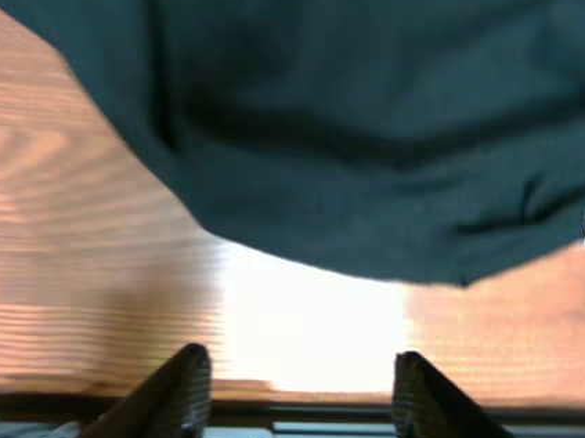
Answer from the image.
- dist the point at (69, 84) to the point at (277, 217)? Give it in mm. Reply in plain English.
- Roughly 135mm in a straight line.
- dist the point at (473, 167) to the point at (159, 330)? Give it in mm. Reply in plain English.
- Roughly 233mm in a straight line.
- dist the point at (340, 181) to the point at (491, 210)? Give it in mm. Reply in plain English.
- Roughly 98mm in a straight line.
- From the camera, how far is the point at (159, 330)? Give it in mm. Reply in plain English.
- About 315mm from the camera.
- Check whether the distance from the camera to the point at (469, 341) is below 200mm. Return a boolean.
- false
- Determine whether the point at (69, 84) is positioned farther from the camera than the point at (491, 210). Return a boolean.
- false
